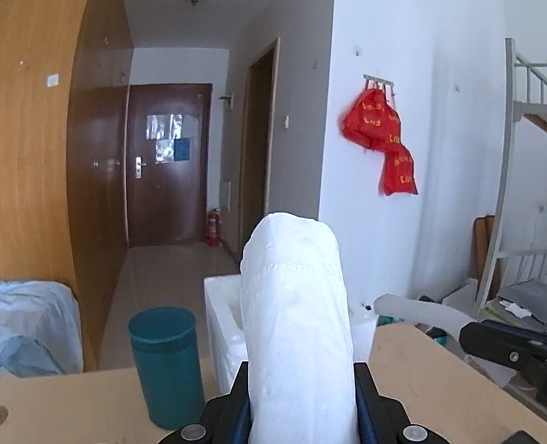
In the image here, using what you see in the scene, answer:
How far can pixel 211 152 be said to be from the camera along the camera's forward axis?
3.980 metres

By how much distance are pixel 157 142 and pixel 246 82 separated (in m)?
1.410

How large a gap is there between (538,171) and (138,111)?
407.3 centimetres

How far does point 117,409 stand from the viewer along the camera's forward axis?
0.371m

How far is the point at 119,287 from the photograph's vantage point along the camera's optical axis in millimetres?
2650

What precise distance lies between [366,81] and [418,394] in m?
1.609

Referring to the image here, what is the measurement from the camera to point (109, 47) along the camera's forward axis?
1.952 metres

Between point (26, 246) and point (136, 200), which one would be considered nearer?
point (26, 246)

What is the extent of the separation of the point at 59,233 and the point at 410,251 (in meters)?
2.014

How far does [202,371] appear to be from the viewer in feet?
1.567

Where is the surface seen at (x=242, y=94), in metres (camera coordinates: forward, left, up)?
(3.047, 0.317, 1.274)

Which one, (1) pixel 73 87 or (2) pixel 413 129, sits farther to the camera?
(2) pixel 413 129

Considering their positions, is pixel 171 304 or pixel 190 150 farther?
pixel 190 150

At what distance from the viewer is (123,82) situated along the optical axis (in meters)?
3.037

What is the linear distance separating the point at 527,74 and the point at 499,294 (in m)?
1.240

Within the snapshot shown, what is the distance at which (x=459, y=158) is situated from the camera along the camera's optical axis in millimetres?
1943

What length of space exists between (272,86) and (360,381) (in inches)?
96.54

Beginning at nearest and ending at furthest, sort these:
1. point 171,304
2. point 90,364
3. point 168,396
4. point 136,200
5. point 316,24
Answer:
1. point 168,396
2. point 90,364
3. point 316,24
4. point 171,304
5. point 136,200

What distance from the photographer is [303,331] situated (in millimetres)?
95

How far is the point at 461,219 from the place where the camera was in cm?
206.3

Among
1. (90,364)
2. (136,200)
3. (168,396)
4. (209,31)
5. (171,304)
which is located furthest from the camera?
(136,200)

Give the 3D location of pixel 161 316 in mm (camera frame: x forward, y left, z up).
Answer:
(374, 142, -112)

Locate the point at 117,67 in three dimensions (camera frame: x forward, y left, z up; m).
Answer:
(2.487, 1.427, 1.477)
